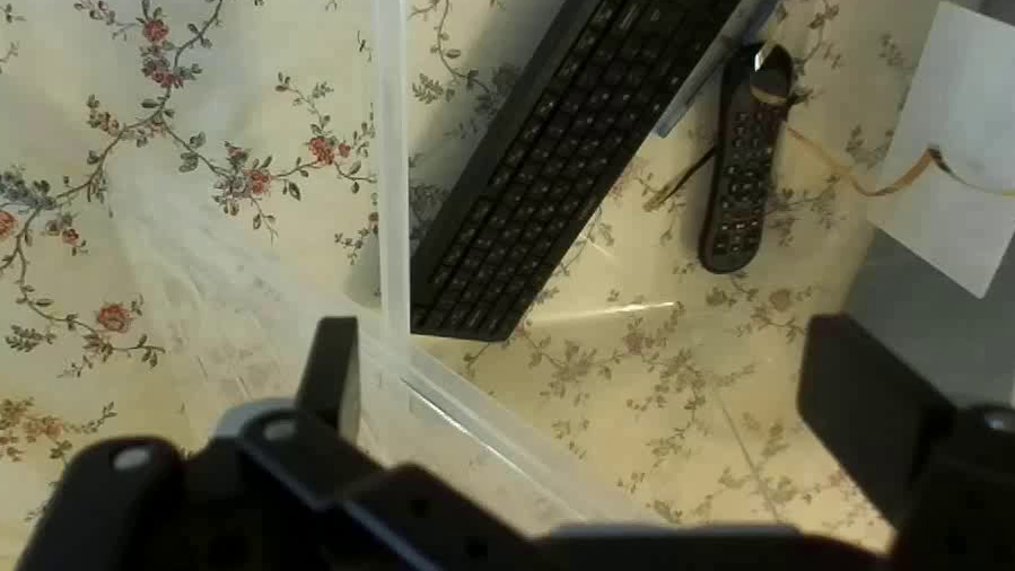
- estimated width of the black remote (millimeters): 50
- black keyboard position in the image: [605, 90]
